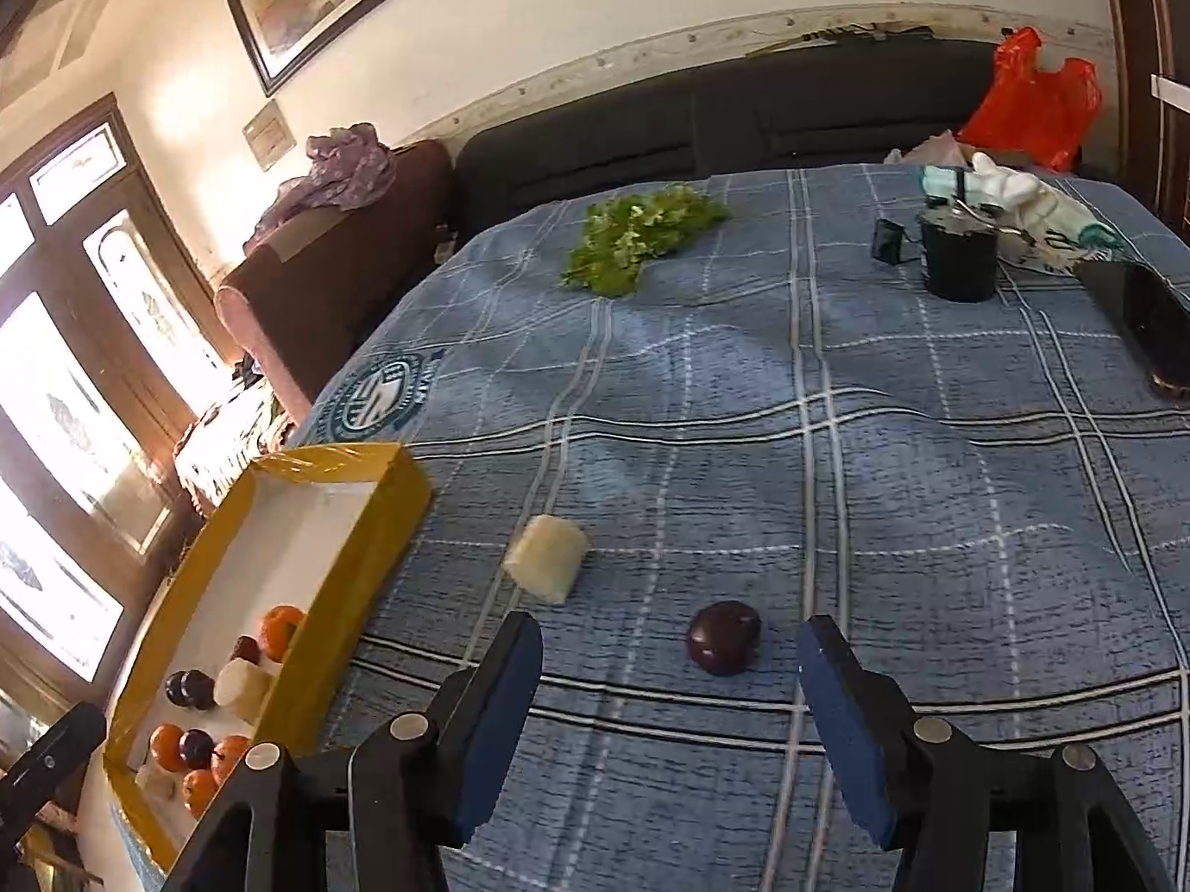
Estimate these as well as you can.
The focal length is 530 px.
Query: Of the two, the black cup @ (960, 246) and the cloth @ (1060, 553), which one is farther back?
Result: the black cup
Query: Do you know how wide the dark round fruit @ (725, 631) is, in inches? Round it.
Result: 1 in
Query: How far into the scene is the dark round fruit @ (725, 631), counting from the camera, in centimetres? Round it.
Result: 19 cm
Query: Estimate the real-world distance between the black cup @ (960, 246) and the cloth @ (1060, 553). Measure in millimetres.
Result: 218 mm
